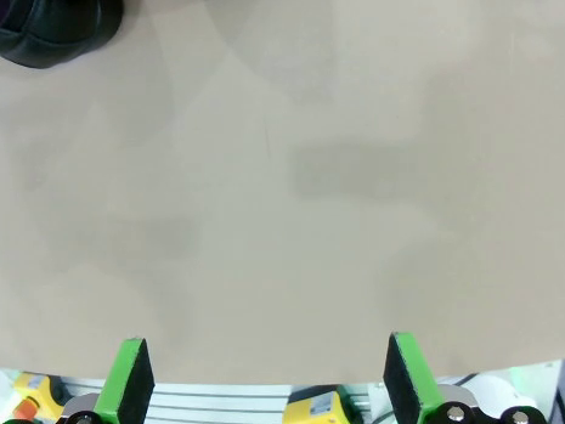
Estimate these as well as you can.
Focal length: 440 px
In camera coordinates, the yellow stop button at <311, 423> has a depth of 18.7 inches.
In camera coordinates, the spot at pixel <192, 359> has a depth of 14.2 inches.
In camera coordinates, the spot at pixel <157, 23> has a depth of 9.9 inches.
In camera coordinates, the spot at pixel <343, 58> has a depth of 9.5 inches.
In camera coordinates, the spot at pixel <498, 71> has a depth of 8.8 inches.
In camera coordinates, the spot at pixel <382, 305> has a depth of 11.8 inches.
